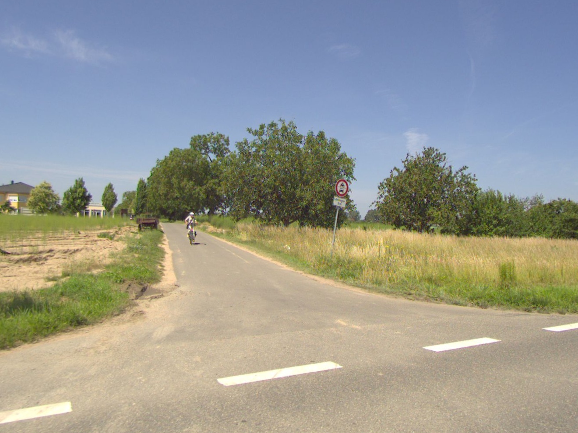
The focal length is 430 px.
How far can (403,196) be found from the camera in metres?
36.7

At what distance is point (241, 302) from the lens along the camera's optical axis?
8.64 metres

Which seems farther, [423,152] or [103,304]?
[423,152]

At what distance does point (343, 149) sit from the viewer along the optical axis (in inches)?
1216

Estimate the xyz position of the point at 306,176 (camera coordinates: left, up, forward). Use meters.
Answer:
(-1.32, 2.94, 33.09)

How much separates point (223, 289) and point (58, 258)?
21.8 ft

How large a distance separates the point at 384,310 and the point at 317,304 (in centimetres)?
133

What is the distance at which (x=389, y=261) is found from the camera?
503 inches

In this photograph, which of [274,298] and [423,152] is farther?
[423,152]

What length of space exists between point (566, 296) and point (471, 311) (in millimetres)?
2897

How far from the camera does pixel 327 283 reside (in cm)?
1191

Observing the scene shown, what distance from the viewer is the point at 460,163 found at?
36.5 m

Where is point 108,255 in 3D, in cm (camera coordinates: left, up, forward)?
(607, -127, 1418)

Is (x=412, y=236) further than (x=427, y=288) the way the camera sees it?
Yes

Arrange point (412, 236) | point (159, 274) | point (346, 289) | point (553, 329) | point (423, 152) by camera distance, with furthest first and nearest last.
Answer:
point (423, 152) > point (412, 236) > point (159, 274) > point (346, 289) > point (553, 329)

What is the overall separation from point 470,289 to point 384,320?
4135mm

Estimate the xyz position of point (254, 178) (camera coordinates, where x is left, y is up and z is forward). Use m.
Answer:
(2.41, 2.54, 29.96)

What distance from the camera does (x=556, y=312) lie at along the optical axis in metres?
9.54

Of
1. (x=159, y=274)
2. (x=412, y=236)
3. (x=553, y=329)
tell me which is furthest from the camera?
(x=412, y=236)

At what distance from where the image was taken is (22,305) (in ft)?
22.1

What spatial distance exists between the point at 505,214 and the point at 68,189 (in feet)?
235

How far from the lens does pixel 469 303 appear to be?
33.7 feet

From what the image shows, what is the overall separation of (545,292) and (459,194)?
28.9m
